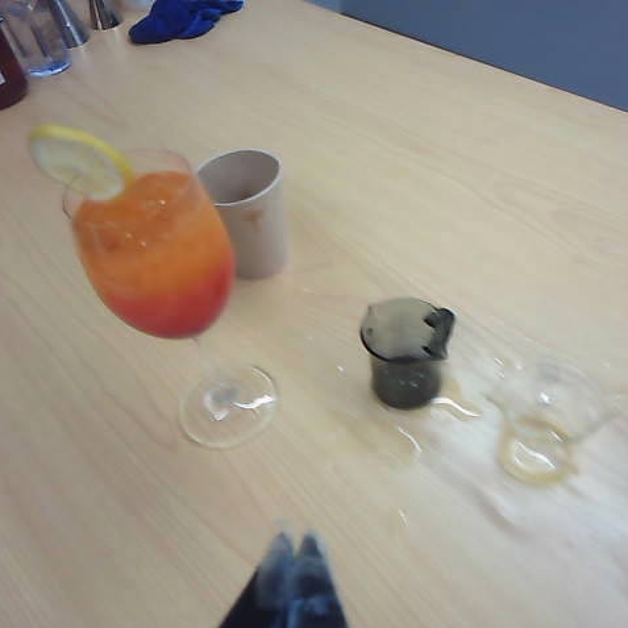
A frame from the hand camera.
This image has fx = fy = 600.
The lemon slice at pixel (70, 154) is located 27 centimetres from the end effector's fingertips.
